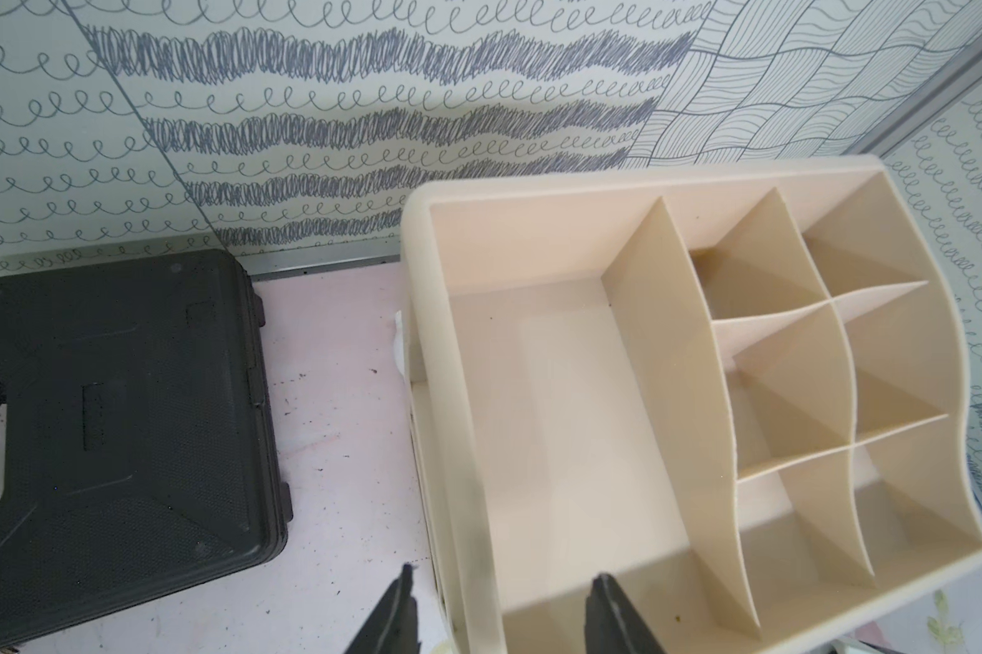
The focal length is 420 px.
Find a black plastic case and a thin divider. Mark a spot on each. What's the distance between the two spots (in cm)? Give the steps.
Black plastic case: at (118, 351), depth: about 29.6 cm
Thin divider: at (650, 282), depth: about 16.9 cm
Difference across the image: about 33.2 cm
Depth difference = 29.6 - 16.9 = 12.7 cm
Total distance = sqrt(difference across the image^2 + depth difference^2) = sqrt(33.2^2 + 12.7^2) = 35.5 cm
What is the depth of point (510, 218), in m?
0.141
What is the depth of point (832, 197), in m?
0.184
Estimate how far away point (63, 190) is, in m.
0.307
